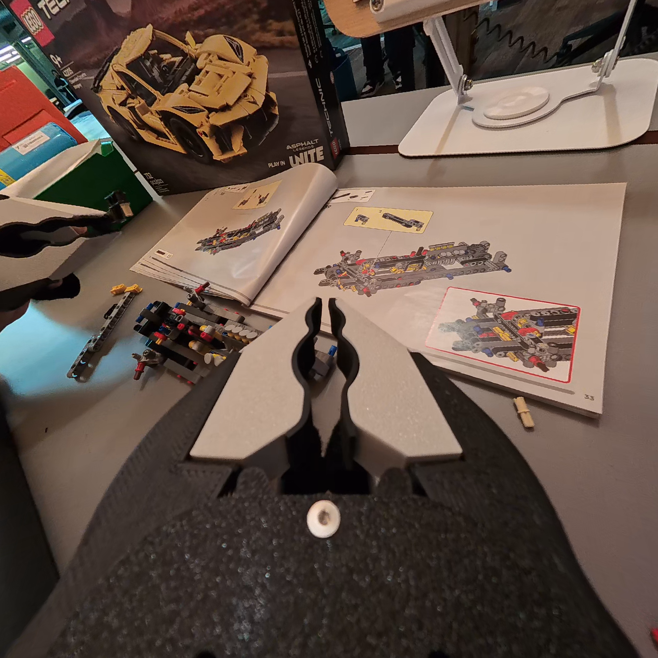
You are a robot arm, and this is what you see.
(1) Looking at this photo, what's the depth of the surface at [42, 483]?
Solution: ~23.6 centimeters
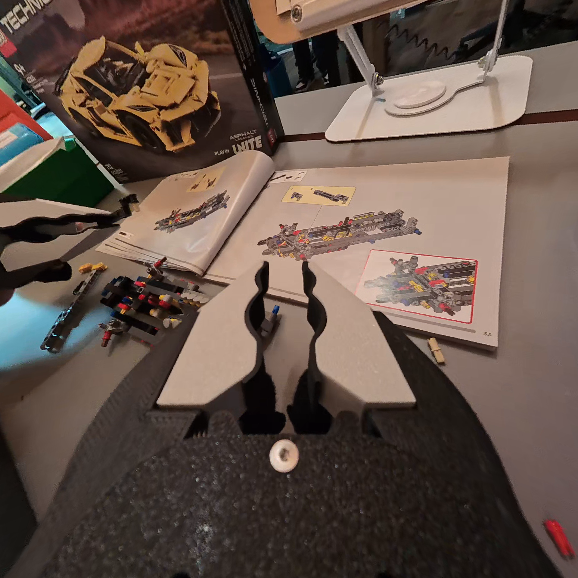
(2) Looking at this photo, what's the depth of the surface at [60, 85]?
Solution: ~38.1 centimeters
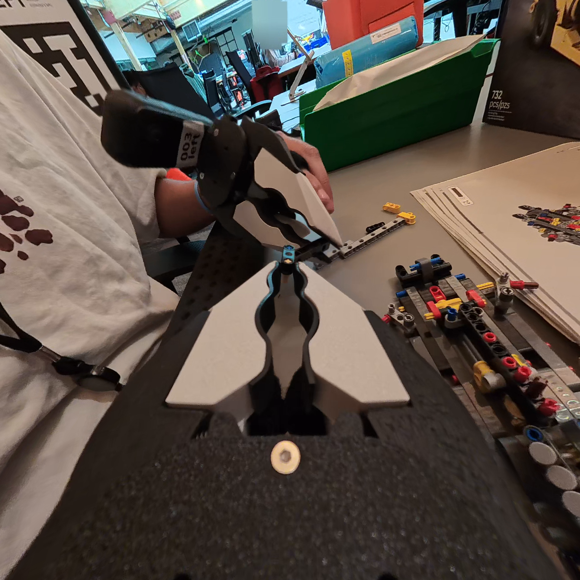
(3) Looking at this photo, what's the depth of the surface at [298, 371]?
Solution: ~20.2 centimeters
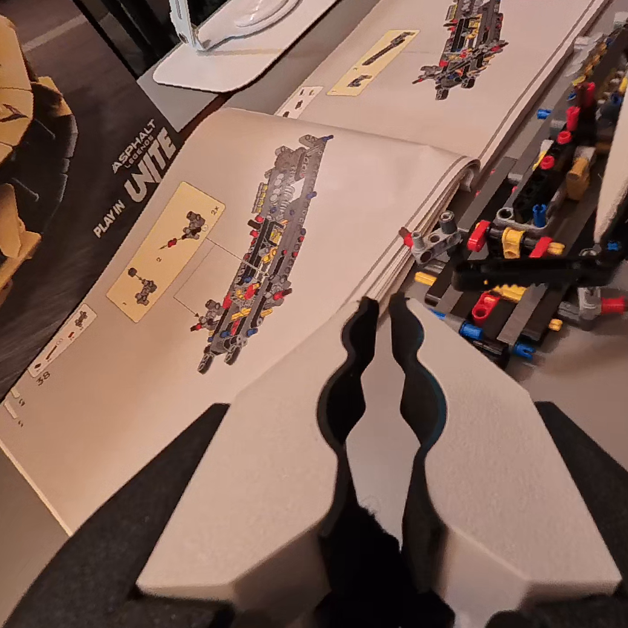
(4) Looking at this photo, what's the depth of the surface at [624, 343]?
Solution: ~17.3 centimeters
